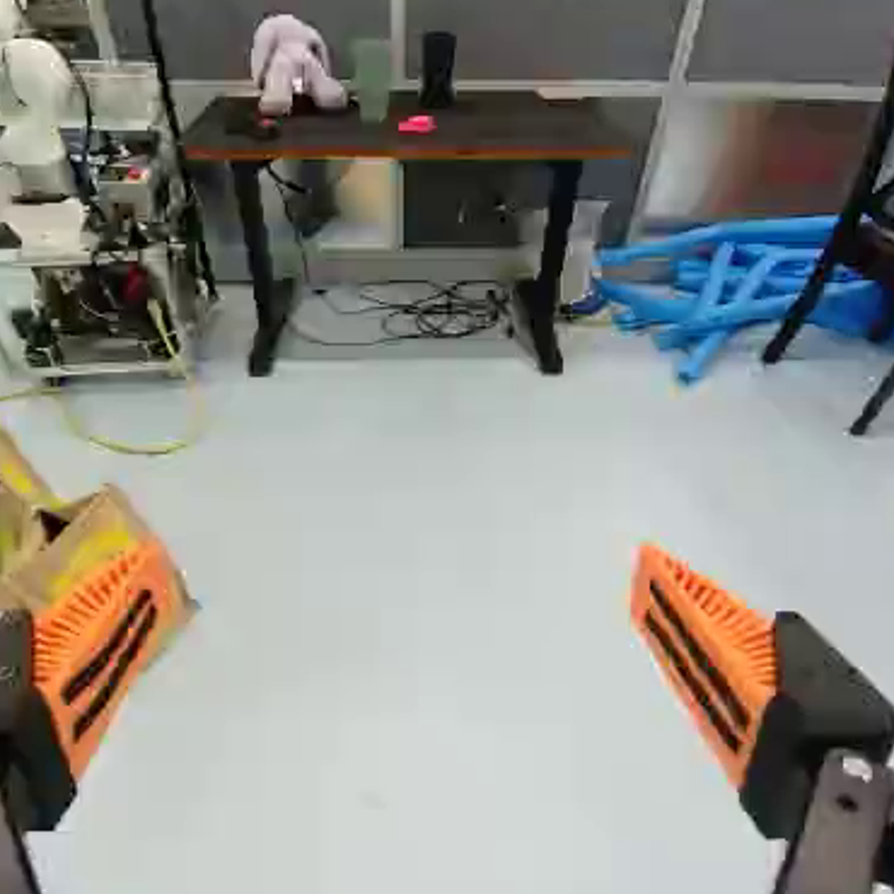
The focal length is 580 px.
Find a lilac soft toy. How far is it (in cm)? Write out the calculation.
Location: (291, 64)
Opposite edges: (251, 67), (326, 60)
Size in the image = √((326 - 251)² + (67 - 60)²) = 75 px
True size ≈ 20.3 cm
Depth = focal length · true size / size in the image = 580 · 20.3 / 75 = 157.0 cm
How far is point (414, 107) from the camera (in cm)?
153.9
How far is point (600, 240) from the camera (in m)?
2.037
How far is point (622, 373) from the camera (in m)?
1.743
